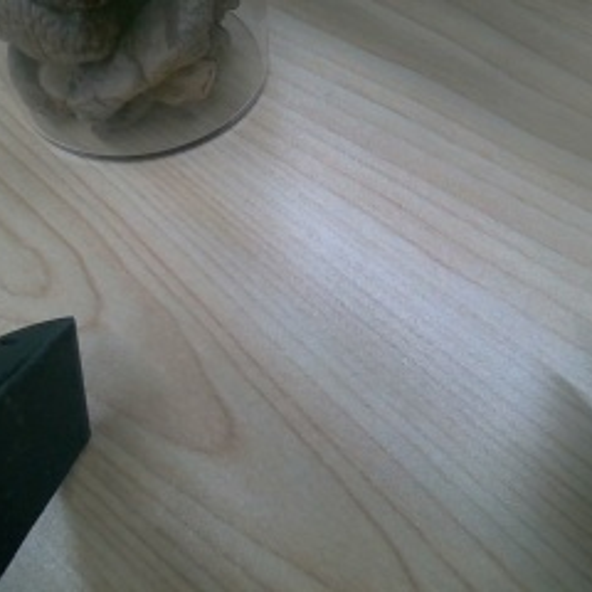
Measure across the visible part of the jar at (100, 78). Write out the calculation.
True size ≈ 5.2 cm
Endpoints: (6, 78), (262, 78)
Size in pixels = 262 - 6 = 256 px
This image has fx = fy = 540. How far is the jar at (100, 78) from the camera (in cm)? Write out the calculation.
Depth = focal length * true size / size in pixels = 540 * 5.2 / 256 = 11.0 cm
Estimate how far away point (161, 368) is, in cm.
9.4
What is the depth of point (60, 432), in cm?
7.1
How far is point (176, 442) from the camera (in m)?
0.09
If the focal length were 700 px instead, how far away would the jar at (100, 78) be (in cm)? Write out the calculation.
Depth = focal length * true size / size in pixels = 700 * 5.2 / 256 = 14.2 cm
